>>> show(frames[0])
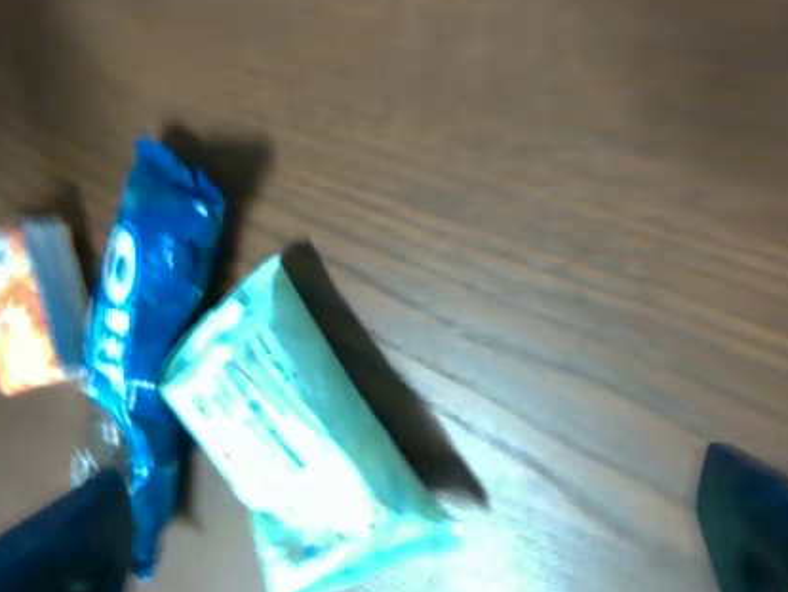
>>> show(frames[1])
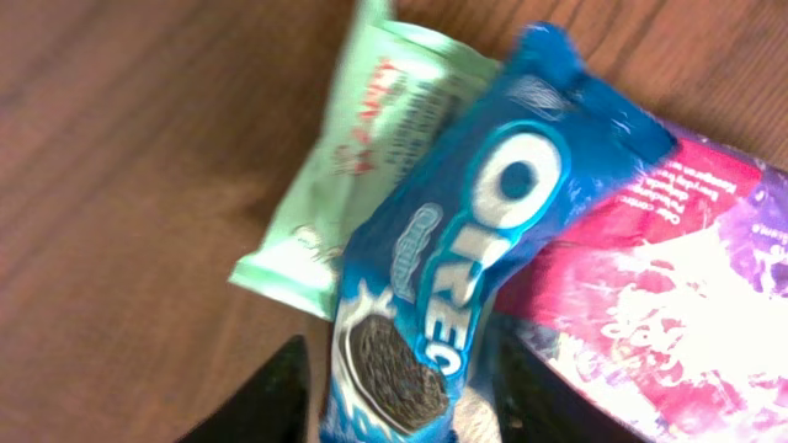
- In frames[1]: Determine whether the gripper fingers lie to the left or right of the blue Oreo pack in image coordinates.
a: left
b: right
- a: left
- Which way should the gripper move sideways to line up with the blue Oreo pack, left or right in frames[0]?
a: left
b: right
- a: left
